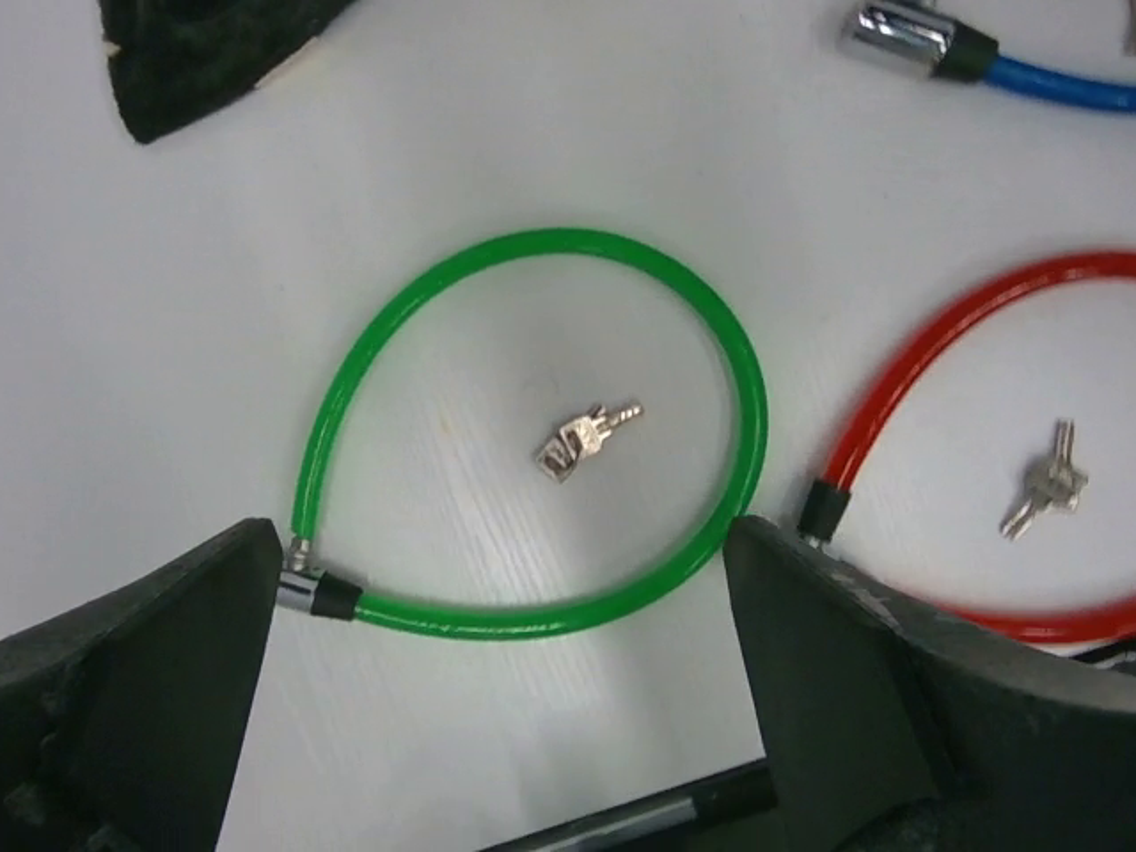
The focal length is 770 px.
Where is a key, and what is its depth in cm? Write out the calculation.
Location: (575, 442)
Opposite edges: (543, 470), (614, 411)
Size in pixels = √((614 − 543)² + (470 − 411)²) = 92 px
Actual size ≈ 4.3 cm
Depth = focal length × actual size / size in pixels = 770 × 4.3 / 92 = 36.0 cm
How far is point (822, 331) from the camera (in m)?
0.349
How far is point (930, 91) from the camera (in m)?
0.340
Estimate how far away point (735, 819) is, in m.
0.362
